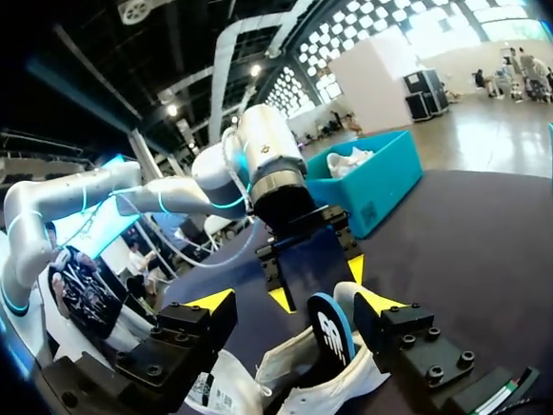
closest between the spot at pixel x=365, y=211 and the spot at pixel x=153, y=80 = The spot at pixel x=365, y=211
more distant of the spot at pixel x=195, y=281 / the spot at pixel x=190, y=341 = The spot at pixel x=195, y=281
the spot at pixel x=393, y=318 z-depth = 6.7cm
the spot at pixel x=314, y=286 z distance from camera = 35.4cm
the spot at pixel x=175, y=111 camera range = 601.6cm
